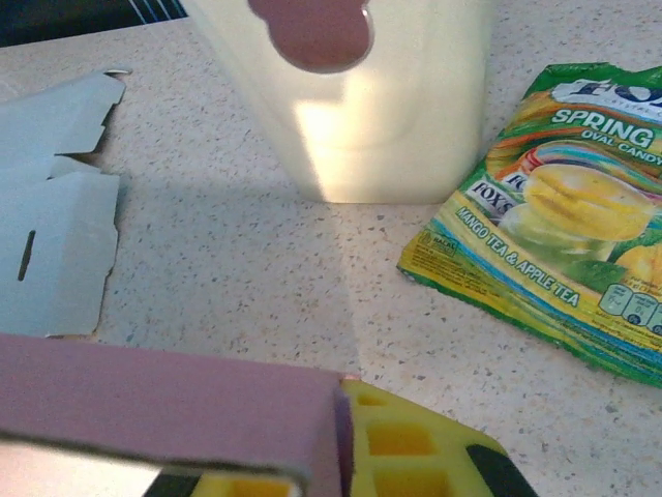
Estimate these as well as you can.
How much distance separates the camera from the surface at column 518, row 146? 8.1 inches.
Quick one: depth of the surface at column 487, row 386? 7.2 inches.
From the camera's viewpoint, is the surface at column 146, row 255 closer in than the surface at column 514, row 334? No.
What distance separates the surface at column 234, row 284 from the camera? 9.8 inches.
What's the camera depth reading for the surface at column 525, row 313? 7.2 inches.
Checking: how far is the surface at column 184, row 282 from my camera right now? 10.2 inches.
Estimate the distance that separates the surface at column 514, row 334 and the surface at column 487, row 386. 1.1 inches.
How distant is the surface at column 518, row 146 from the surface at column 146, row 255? 9.6 inches.
